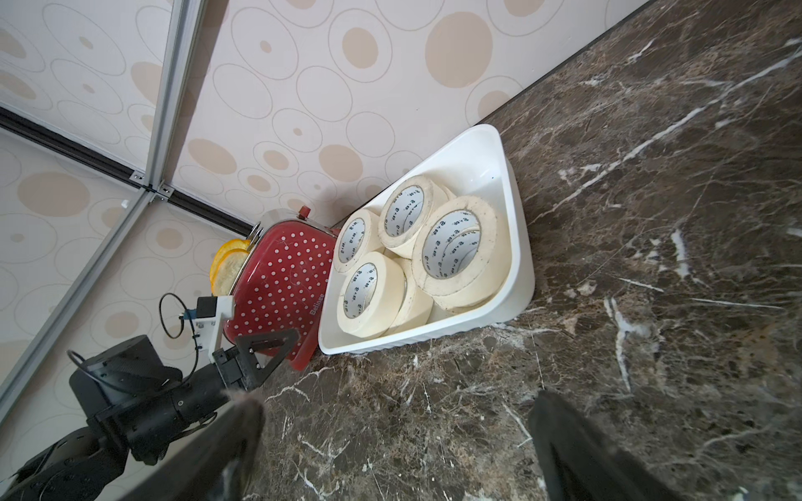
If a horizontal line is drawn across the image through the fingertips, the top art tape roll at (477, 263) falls above it.
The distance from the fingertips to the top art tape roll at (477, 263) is 19.6 cm.
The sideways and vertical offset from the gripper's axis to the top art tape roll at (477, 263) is 7.4 cm right and 4.6 cm down.
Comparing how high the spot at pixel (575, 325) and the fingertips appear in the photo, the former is higher.
